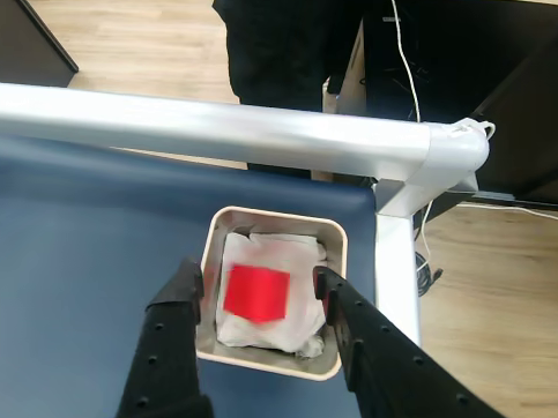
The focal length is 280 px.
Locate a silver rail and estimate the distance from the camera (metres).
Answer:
[190,124], 0.165 metres

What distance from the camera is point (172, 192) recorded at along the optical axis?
249mm

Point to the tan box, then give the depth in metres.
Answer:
(274, 216), 0.160 metres

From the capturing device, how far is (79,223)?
239 mm

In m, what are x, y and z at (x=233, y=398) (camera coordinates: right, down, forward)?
(-0.031, 0.127, 0.201)

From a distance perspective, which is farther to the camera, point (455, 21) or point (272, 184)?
point (455, 21)

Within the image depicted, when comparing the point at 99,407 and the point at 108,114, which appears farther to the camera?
the point at 99,407

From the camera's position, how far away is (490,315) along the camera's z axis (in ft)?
3.08

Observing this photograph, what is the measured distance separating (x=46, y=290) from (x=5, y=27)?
4.207 ft

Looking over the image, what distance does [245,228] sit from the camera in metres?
0.18

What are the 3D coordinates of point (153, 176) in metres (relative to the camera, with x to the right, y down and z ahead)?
(-0.116, -0.030, 0.254)

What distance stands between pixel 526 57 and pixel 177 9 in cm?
160.0

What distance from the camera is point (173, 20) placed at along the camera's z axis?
1.42m

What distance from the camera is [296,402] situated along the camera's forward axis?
20.0 centimetres

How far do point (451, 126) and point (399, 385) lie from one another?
143 millimetres

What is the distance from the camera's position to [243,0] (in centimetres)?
46.2

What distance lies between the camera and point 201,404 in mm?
66

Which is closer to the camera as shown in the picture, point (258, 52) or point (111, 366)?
point (111, 366)

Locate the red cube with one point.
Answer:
(257,292)

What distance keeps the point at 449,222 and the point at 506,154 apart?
12.29 inches
